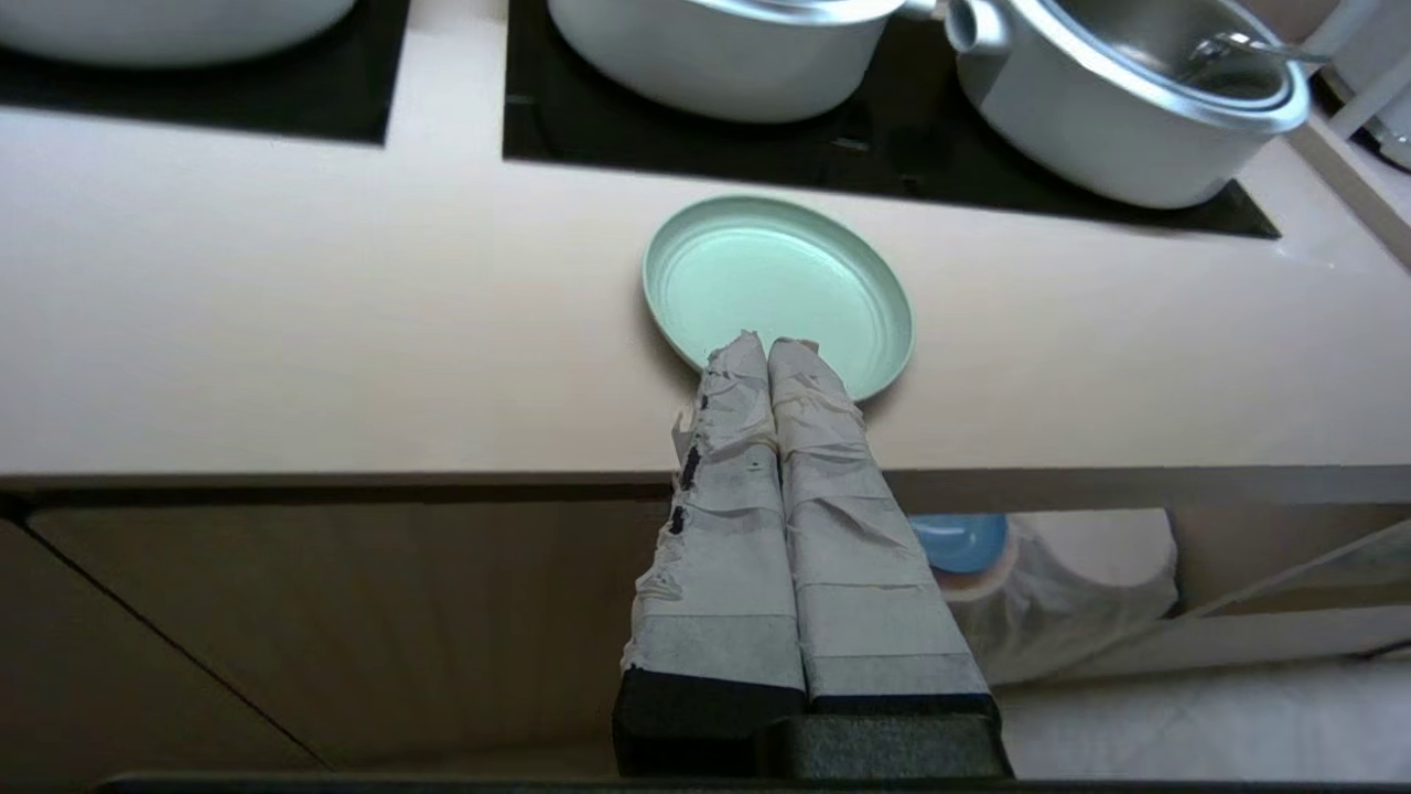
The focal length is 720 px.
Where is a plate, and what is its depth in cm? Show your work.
Pixel: (772, 265)
Edge pixels: (641, 268), (913, 316)
Span in the image = sqrt((913 - 641)**2 + (316 - 268)**2) = 276 px
Actual span ~ 19.6 cm
Distance from the camera = focal length * actual span / span in the image = 720 * 19.6 / 276 = 51.1 cm
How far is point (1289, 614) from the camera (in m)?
1.14
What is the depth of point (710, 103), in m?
0.60
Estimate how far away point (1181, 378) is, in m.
0.58
